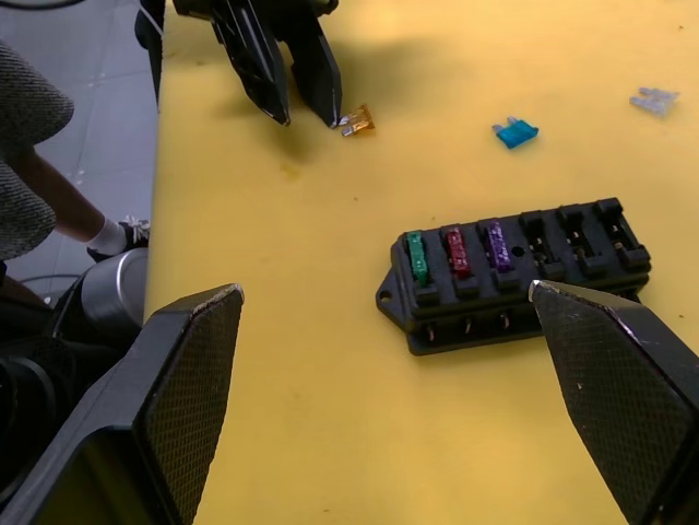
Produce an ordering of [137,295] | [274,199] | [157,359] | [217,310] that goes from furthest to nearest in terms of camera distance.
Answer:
[137,295], [274,199], [217,310], [157,359]

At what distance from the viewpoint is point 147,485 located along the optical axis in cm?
6.1

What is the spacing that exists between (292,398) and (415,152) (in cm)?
13.9

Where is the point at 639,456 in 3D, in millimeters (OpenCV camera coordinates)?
(47, 32, 68)

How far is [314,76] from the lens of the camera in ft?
0.79

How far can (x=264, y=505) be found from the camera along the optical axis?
14.9cm

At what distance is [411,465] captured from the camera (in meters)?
0.15

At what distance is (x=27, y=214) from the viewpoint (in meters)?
0.69

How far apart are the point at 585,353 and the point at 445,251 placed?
0.09 meters

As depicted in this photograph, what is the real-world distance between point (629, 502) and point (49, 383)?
309 millimetres

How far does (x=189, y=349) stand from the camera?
0.07 metres

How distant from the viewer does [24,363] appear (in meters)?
0.27

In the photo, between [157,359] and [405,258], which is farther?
[405,258]

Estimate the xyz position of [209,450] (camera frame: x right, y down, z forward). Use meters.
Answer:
(-0.026, 0.036, 0.080)

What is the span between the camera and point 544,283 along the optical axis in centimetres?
10.3

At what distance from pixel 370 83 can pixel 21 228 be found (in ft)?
2.26

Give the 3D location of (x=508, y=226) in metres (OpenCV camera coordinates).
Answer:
(0.064, -0.013, 0.171)

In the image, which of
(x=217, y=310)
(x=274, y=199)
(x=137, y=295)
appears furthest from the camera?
(x=137, y=295)

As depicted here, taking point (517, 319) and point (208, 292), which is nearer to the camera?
point (208, 292)

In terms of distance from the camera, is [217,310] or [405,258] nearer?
[217,310]

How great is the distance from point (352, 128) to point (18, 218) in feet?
2.25

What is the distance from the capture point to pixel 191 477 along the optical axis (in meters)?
0.07

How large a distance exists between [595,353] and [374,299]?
0.379ft
